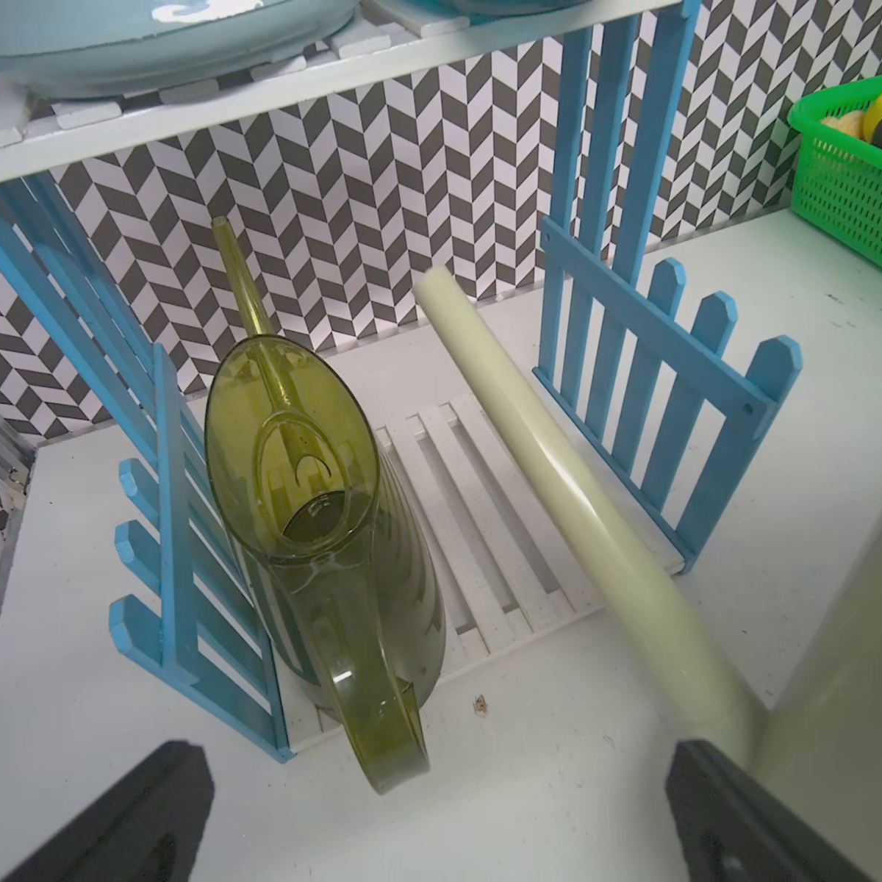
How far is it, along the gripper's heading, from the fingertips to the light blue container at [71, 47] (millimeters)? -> 90 millimeters
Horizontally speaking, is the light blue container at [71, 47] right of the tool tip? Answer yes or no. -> no
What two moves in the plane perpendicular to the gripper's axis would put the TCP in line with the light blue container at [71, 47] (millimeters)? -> left 81 millimeters / up 119 millimeters
